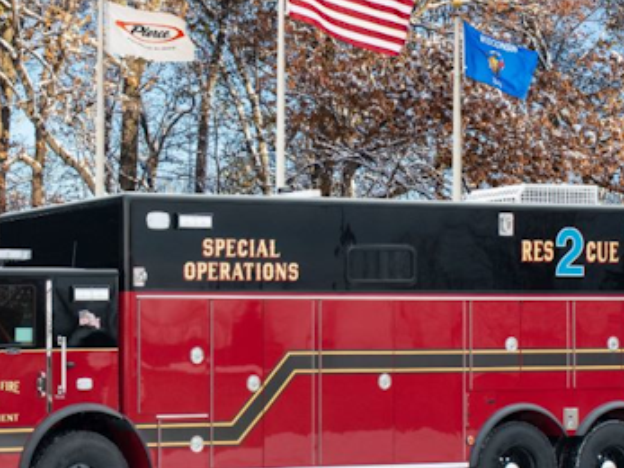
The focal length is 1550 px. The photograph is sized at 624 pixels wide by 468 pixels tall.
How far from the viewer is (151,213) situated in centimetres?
1366

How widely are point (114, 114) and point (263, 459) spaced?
23656mm

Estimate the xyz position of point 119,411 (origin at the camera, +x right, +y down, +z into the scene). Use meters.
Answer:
(-1.68, 1.55, 13.48)

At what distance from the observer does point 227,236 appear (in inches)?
551

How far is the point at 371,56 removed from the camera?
32834 millimetres

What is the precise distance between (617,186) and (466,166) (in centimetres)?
353

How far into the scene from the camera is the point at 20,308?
1325 centimetres

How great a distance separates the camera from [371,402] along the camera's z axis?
14.6 m

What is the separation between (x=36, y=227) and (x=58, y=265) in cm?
69

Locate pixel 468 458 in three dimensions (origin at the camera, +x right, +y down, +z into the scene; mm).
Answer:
(1513, 2165, 15015)

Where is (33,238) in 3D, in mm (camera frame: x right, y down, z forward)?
(-2666, 42, 14787)

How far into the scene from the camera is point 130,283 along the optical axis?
534 inches

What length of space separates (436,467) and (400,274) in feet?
6.15

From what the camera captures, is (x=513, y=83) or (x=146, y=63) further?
(x=146, y=63)

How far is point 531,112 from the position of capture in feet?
110

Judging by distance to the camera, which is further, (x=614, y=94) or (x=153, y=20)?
(x=614, y=94)

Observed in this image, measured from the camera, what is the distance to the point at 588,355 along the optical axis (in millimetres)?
15677

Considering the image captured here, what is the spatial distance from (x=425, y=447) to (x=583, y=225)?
287cm

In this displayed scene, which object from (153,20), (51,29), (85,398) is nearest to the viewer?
(85,398)

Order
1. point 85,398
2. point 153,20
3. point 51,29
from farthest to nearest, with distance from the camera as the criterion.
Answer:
point 51,29 → point 153,20 → point 85,398

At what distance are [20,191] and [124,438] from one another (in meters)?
28.5

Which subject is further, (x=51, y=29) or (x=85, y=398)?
(x=51, y=29)

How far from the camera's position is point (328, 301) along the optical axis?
14438 mm
